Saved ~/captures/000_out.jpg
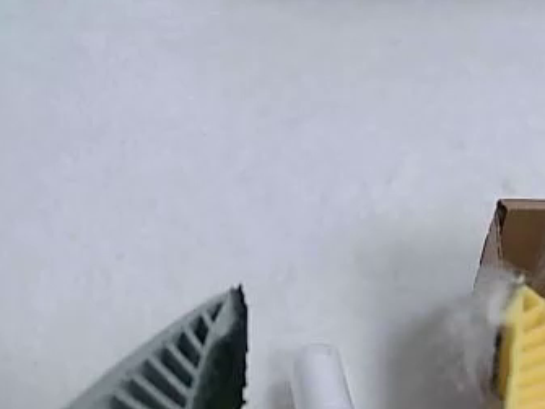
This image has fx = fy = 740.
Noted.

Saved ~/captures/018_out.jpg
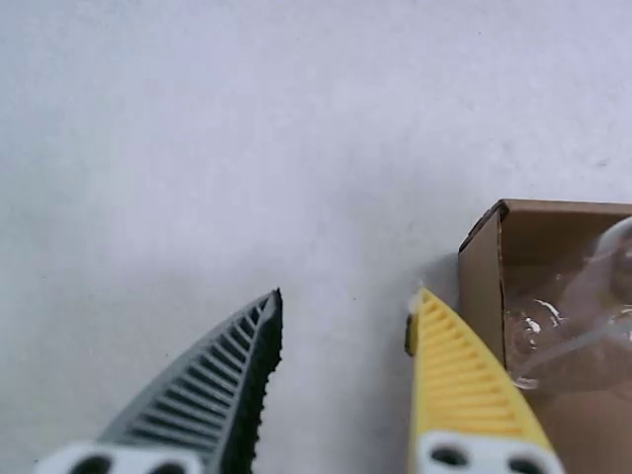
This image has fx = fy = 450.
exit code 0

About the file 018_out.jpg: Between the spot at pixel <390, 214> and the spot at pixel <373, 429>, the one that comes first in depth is the spot at pixel <373, 429>.
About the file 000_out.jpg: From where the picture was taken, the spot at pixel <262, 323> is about 25.0 cm away.
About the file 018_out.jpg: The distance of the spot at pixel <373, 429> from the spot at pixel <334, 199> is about 10.1 cm.
